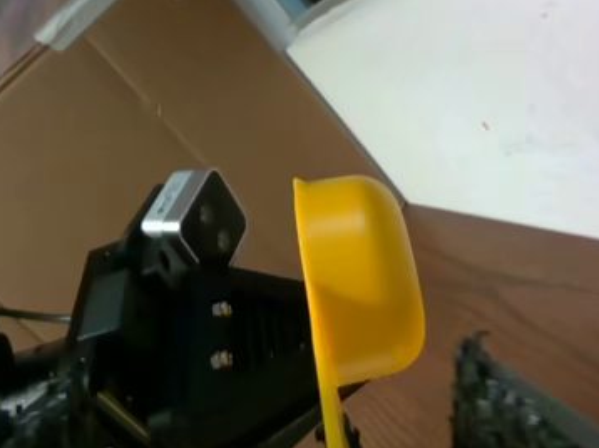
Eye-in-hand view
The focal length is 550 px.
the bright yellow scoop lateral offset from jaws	Right by 29 millimeters.
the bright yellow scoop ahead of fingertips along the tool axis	48 millimeters.
